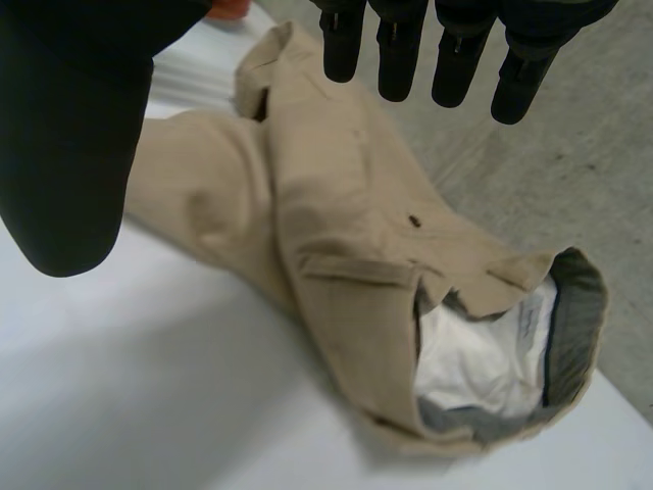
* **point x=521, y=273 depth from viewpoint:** 0.376 m
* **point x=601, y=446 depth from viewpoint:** 0.406 m
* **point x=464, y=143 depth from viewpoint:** 0.602 m
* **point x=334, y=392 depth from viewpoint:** 0.278 m
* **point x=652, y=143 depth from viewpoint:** 0.469 m
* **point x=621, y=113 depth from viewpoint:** 0.483 m
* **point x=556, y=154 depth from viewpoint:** 0.529 m
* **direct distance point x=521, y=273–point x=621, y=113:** 0.277 m
